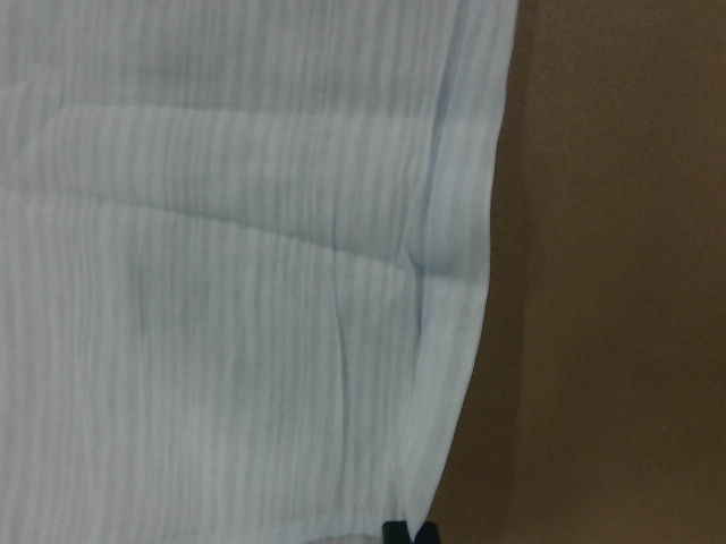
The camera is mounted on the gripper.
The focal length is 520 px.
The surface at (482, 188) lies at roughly 148 millimetres from the camera.
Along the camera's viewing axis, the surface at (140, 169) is 155 millimetres out.
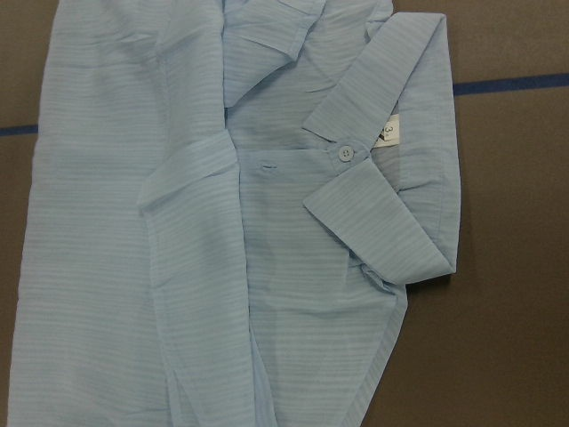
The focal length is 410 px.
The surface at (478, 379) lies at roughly 272 millimetres from the camera.
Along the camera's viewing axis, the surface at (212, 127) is 371 millimetres out.
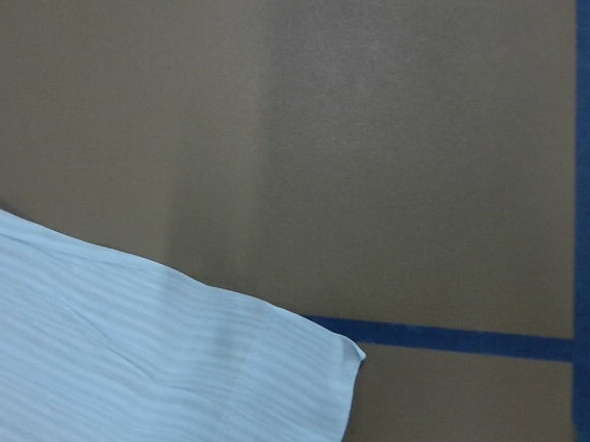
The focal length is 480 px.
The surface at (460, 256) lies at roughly 217 millimetres from the camera.
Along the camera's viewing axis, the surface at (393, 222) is 221 millimetres out.
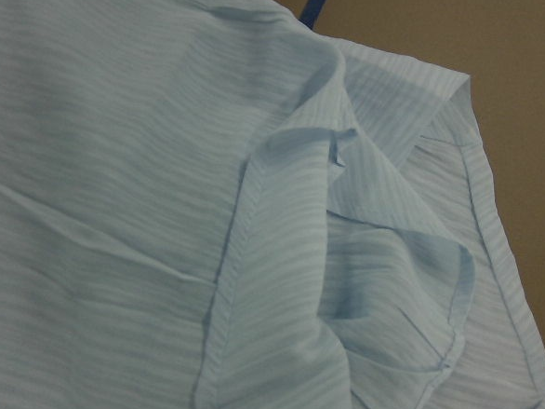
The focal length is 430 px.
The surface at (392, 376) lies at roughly 197 millimetres from the camera.
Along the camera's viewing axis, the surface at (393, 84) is 246 millimetres out.
